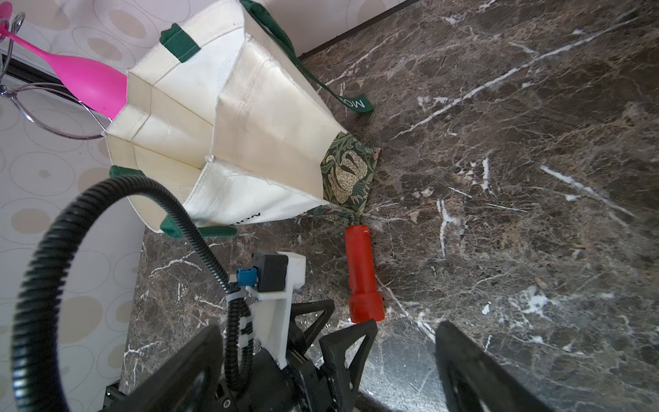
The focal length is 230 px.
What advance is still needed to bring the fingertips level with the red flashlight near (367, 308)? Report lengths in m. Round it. Around 0.15 metres to go.
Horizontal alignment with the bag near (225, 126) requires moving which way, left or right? Hmm, left.
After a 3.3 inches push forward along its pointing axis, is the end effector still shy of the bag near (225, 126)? Yes.
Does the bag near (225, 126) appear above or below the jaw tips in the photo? The bag near (225, 126) appears above the jaw tips in the photo.
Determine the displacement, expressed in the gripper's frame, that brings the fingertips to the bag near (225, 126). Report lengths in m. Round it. In the end effector's own frame, reaching the bag near (225, 126) takes a move of 0.09 metres to the left, 0.05 metres up and 0.15 metres forward.
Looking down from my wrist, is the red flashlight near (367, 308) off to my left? No.
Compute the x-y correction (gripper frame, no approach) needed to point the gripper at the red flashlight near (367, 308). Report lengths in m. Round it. You'd move 0.05 metres to the right and 0.15 metres down.
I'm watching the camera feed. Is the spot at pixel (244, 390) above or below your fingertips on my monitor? The spot at pixel (244, 390) appears below the fingertips in the photo.
